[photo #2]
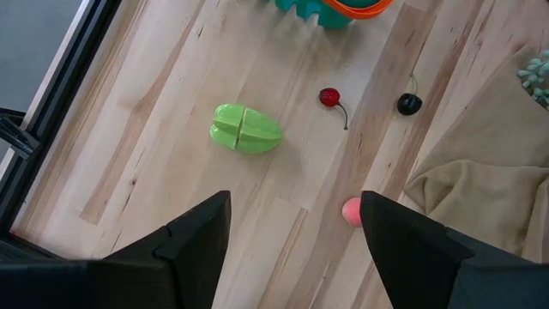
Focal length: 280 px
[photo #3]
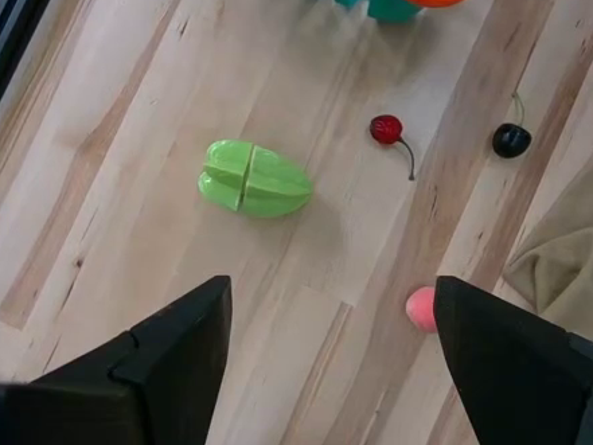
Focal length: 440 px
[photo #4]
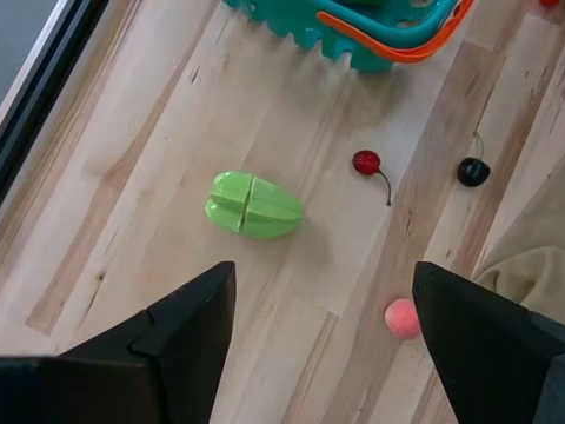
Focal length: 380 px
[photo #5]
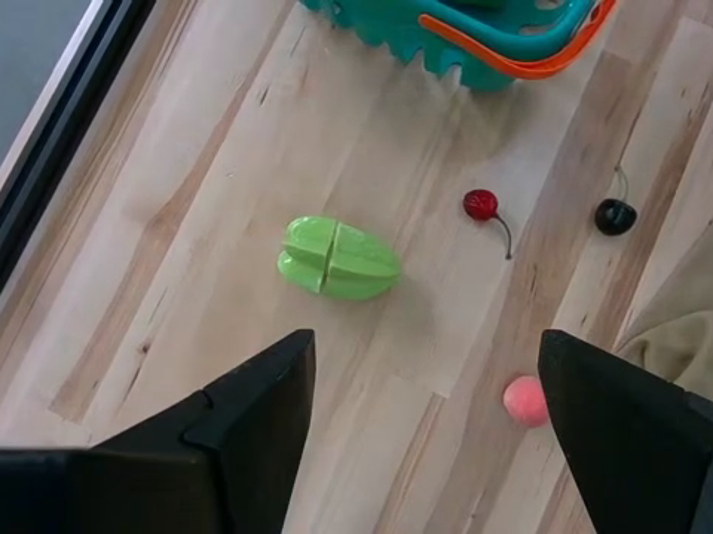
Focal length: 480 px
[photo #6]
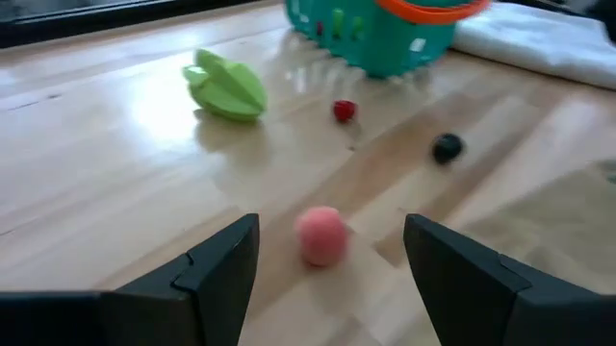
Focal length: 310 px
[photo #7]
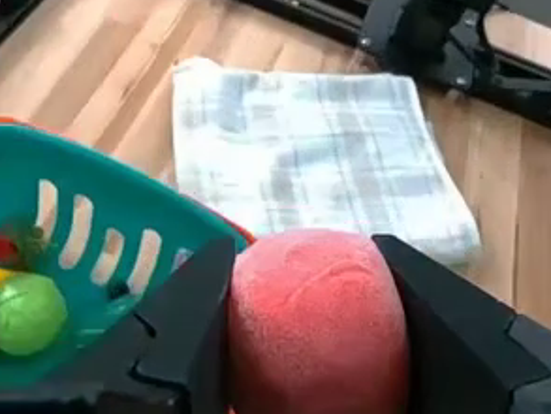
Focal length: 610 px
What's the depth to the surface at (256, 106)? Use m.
Roughly 0.538 meters
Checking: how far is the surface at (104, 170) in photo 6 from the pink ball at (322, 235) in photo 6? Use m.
Roughly 0.163 meters
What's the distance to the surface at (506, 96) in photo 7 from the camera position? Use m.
Roughly 0.635 meters
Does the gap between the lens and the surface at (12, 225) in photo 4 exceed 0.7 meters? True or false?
False
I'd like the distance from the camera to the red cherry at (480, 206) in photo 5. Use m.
Roughly 0.319 meters
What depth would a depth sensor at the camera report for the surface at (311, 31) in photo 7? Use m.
Roughly 0.641 meters
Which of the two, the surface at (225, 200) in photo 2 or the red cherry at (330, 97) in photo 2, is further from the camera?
The red cherry at (330, 97) in photo 2
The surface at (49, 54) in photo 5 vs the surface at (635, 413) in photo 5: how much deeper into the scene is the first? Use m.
Roughly 1.154 meters
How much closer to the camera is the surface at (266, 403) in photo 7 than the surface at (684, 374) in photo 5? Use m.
0.212 meters
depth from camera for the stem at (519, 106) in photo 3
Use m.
Roughly 0.327 meters
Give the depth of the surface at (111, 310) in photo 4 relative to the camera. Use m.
Roughly 0.335 meters
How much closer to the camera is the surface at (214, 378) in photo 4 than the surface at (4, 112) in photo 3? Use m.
0.252 meters
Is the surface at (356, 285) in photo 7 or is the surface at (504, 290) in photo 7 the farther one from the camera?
The surface at (504, 290) in photo 7
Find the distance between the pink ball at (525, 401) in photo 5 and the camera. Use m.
Roughly 0.295 meters
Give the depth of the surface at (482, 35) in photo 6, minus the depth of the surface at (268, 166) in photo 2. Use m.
0.069 meters
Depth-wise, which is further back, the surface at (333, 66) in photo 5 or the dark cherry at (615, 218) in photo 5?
The surface at (333, 66) in photo 5
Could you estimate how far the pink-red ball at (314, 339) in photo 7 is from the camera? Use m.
Roughly 0.081 meters
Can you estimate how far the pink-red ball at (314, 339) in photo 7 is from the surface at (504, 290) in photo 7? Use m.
Roughly 0.480 meters
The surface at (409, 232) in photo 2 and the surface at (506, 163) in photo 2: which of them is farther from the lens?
The surface at (506, 163) in photo 2
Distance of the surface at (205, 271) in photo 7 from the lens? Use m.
Roughly 0.089 meters
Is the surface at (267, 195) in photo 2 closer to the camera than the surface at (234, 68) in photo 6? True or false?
False
